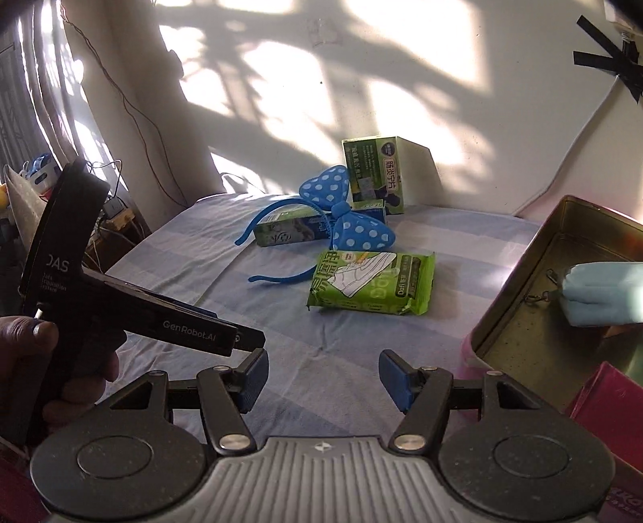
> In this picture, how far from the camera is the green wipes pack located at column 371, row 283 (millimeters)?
302
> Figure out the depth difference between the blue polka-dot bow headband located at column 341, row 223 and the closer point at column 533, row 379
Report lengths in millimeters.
188
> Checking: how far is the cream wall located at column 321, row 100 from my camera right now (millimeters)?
422
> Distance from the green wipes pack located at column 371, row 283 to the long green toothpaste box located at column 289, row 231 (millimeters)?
187
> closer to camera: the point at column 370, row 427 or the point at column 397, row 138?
point at column 370, row 427
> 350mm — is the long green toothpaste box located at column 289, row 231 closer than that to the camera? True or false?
false
